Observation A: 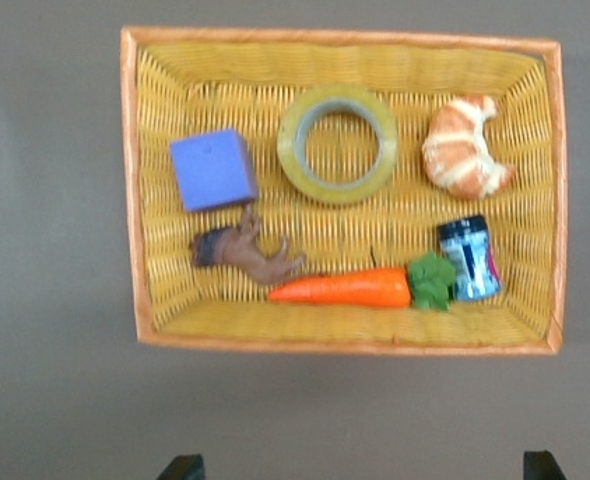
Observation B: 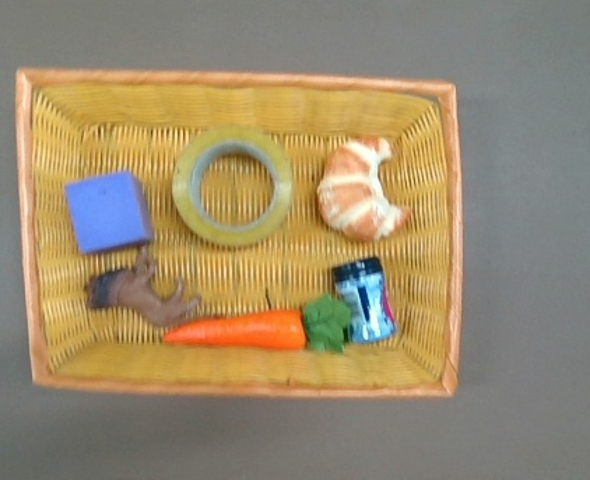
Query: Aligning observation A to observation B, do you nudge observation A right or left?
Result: left
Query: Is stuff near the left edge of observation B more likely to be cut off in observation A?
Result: no
